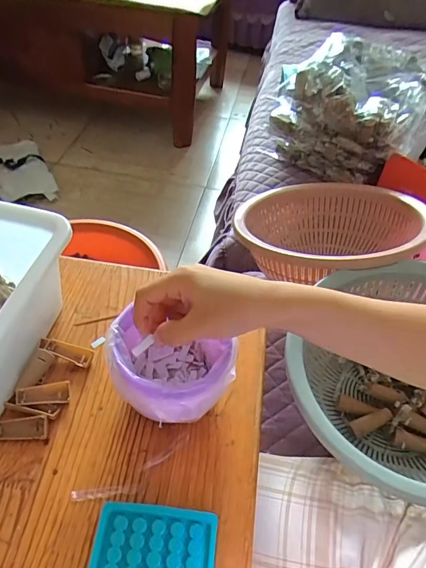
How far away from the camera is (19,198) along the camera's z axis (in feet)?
4.615

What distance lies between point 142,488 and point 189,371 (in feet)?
0.370

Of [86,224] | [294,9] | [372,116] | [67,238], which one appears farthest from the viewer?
[294,9]

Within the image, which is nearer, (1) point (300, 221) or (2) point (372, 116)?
(2) point (372, 116)

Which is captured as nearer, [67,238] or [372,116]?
[67,238]

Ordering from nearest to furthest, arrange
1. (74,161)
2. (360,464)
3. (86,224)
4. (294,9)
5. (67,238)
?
(360,464) < (67,238) < (86,224) < (294,9) < (74,161)

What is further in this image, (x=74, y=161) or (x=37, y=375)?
(x=74, y=161)

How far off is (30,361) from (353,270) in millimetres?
383

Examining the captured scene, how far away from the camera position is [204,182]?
1.579 m

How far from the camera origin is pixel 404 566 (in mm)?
338

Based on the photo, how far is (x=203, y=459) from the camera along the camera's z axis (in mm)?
392

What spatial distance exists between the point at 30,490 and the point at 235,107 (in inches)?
72.30

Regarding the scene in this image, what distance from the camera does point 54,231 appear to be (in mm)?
429

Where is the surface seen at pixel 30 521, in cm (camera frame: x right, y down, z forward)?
(-15.4, 20.0, 34.3)

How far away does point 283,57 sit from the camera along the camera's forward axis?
1292mm

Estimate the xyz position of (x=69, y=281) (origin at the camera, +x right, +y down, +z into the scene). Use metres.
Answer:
(-0.178, -0.002, 0.524)

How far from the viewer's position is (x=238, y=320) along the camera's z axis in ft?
1.059

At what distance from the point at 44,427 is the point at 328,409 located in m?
0.329

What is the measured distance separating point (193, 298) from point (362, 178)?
0.577 meters

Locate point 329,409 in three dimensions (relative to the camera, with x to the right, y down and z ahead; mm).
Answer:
(144, 156, 520)

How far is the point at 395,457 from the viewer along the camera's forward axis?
48.5cm

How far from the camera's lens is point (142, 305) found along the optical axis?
335 millimetres

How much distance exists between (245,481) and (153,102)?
1527 mm
